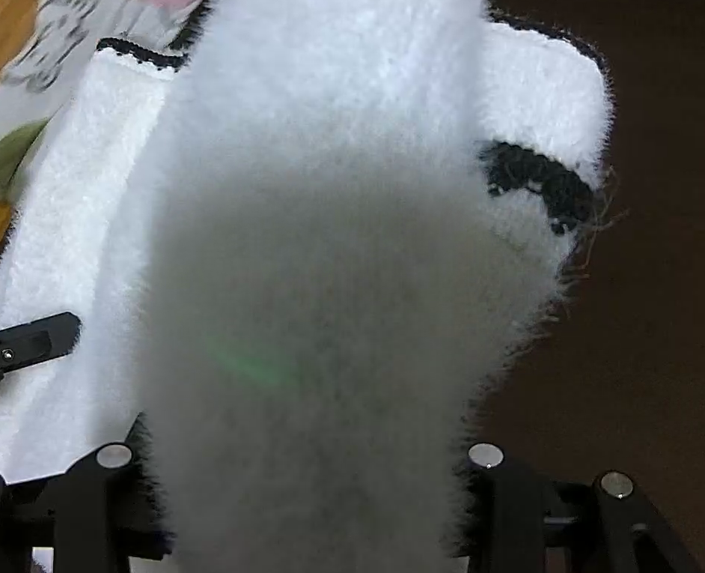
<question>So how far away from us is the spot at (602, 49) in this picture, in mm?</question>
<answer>384</answer>
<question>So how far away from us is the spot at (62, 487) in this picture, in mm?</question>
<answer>64</answer>
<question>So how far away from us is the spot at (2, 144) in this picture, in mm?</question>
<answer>756</answer>
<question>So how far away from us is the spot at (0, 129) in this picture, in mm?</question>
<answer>746</answer>
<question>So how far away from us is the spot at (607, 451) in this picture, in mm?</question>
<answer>280</answer>
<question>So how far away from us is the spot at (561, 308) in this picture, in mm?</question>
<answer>333</answer>
